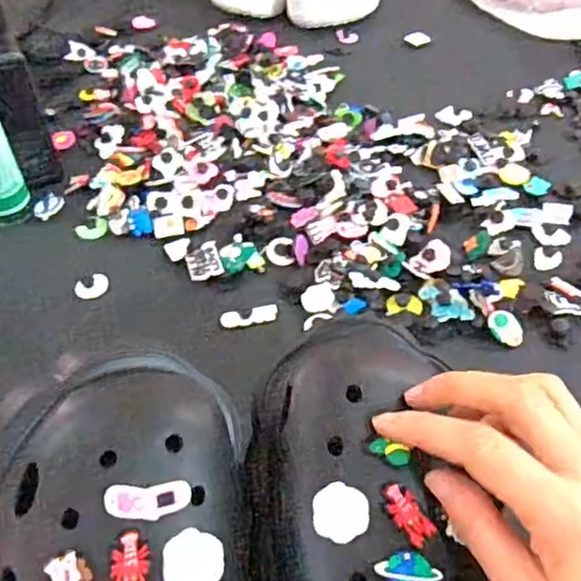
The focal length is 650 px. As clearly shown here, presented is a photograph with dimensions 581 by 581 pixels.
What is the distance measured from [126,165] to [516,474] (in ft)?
1.551

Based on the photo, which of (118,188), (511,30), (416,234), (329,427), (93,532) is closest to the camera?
(93,532)

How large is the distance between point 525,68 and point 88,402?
0.632 meters

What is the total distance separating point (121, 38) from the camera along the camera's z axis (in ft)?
2.634

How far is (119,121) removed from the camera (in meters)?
0.648

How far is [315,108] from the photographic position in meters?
0.666

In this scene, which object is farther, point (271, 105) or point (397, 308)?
point (271, 105)

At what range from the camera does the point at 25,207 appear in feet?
1.915

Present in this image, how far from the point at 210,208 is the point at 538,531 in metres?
0.398

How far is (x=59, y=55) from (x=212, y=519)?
671mm

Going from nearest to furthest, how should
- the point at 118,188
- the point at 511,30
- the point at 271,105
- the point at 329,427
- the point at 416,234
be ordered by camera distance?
the point at 329,427 → the point at 416,234 → the point at 118,188 → the point at 271,105 → the point at 511,30

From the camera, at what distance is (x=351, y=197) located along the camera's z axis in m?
0.567

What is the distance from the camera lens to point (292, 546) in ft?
0.918

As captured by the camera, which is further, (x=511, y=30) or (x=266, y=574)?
(x=511, y=30)

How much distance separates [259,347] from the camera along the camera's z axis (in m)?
0.467

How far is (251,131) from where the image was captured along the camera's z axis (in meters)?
0.632

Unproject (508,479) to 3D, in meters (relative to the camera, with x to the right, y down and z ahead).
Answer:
(0.085, 0.074, 0.254)

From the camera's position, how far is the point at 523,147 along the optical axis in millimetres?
604

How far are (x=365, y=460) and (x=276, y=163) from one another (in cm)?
37.1

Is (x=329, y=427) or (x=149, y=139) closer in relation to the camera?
(x=329, y=427)

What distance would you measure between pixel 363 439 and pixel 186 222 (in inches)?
12.64

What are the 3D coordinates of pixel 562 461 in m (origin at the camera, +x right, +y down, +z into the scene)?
(0.108, 0.067, 0.256)

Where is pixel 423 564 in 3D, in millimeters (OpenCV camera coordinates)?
(54, 111, 266)
